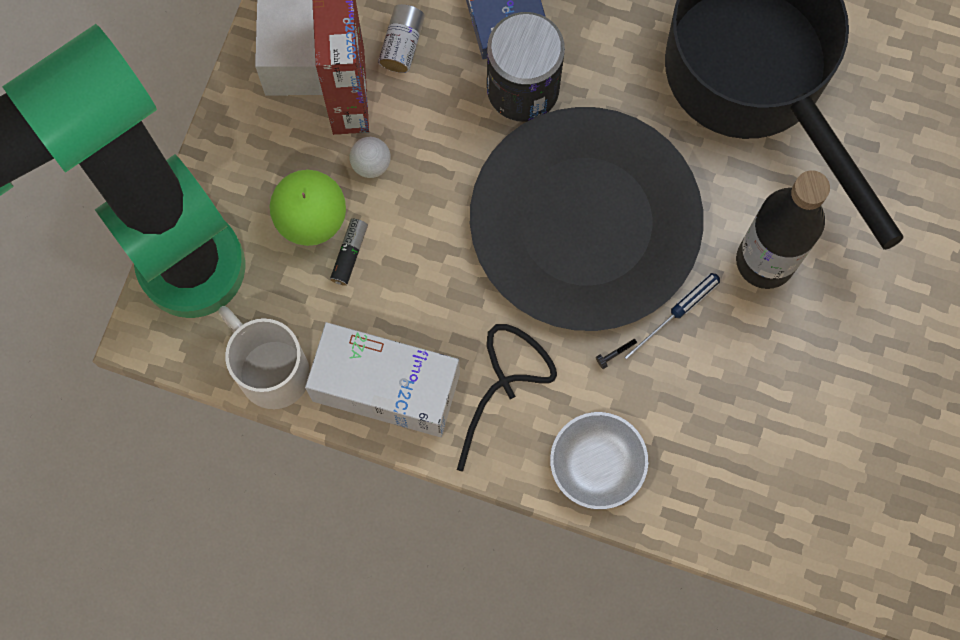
quick check: the ball located at [370, 157] or the point at [63, 192] closer to cam? Answer in JSON.
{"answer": "ball located at [370, 157]"}

quick check: the screwdriver located at [686, 303] or the point at [155, 153] closer to cam? Answer in JSON.
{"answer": "point at [155, 153]"}

quick check: the bolt located at [613, 354] or the point at [70, 428] closer to cam? Answer in JSON.
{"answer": "bolt located at [613, 354]"}

What's the camera depth reading for the bottle located at [783, 232], in centimetres? Answer in JSON.
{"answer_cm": 146}

